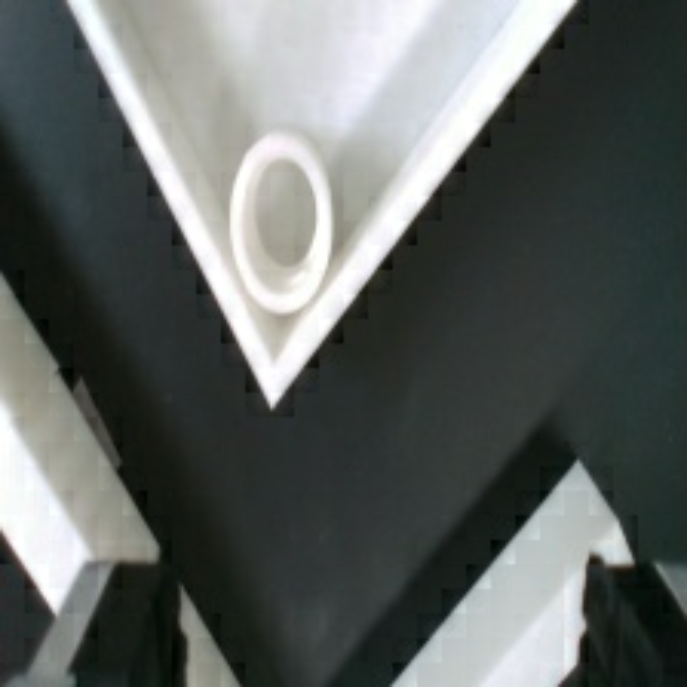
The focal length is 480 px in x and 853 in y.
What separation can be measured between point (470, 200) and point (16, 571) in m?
0.201

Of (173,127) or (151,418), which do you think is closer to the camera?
(173,127)

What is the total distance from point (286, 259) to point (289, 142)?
1.44 inches

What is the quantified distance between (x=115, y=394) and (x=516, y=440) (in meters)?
0.161

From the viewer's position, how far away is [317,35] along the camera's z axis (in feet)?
0.557

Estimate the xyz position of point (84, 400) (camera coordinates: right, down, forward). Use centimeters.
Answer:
(-10.2, 1.4, 18.9)

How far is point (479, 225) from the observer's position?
185 mm

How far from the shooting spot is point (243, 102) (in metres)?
0.172

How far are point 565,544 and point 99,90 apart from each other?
19.6 cm

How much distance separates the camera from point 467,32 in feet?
0.563

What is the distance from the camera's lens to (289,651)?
0.693ft

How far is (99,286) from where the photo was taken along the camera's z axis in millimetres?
182

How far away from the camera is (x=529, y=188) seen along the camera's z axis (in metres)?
0.184

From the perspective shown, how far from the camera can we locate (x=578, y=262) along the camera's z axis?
0.621 feet

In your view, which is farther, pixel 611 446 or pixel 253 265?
pixel 611 446

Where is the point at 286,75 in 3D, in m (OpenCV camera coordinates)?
(-0.022, -0.052, 0.171)

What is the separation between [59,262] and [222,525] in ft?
0.273

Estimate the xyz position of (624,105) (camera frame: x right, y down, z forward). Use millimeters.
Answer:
(102, -49, 181)

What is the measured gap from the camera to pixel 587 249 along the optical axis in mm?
189

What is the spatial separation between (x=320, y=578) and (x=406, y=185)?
0.104 m

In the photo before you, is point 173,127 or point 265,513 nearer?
point 173,127
